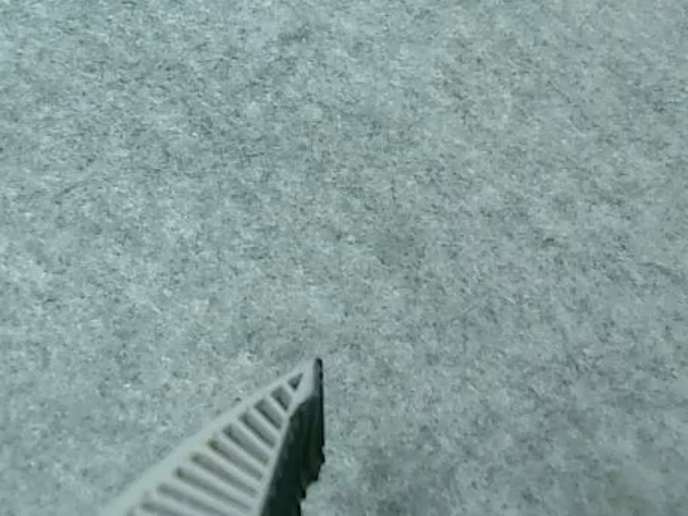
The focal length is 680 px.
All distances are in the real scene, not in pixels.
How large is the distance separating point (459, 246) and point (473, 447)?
4.8 centimetres

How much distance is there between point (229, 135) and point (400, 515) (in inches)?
3.93

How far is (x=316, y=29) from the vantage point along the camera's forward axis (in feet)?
0.634

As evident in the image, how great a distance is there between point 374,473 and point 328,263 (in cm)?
4.9

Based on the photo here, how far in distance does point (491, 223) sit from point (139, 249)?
3.40 inches

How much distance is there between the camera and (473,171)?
181 millimetres

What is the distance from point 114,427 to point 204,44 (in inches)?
3.99

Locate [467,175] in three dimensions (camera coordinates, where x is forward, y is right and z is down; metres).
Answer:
(0.180, 0.033, -0.022)

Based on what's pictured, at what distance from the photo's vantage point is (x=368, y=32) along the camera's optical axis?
19.7 cm

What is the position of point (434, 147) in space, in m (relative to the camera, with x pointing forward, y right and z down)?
(0.183, 0.025, -0.030)

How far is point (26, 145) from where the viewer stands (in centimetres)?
16.2

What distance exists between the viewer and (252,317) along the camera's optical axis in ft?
0.510

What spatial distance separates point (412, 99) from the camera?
0.190 meters

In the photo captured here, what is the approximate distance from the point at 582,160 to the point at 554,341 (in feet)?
0.188

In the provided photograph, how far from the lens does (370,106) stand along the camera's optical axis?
18.6cm

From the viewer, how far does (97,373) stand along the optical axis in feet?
0.478

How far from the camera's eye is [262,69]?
18.4 centimetres

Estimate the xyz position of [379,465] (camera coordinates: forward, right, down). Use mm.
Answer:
(144, 7, 44)
